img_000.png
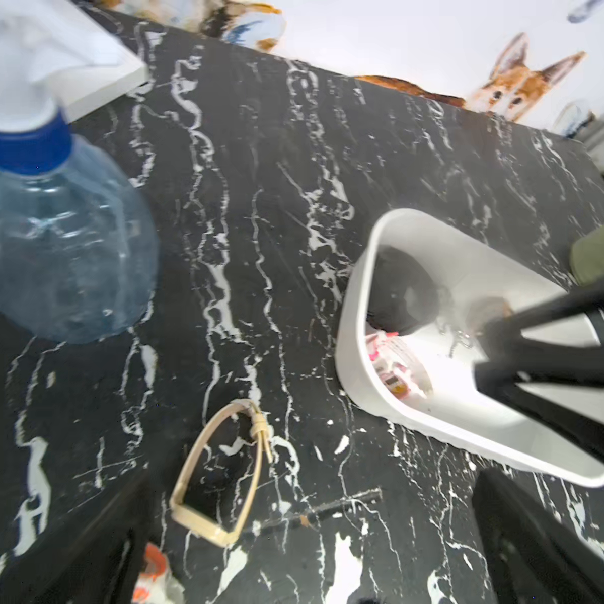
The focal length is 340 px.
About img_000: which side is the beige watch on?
Left.

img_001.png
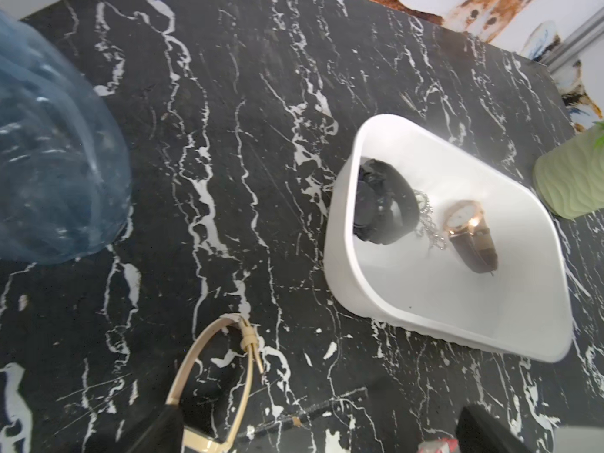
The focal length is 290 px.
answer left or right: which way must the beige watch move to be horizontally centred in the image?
Left.

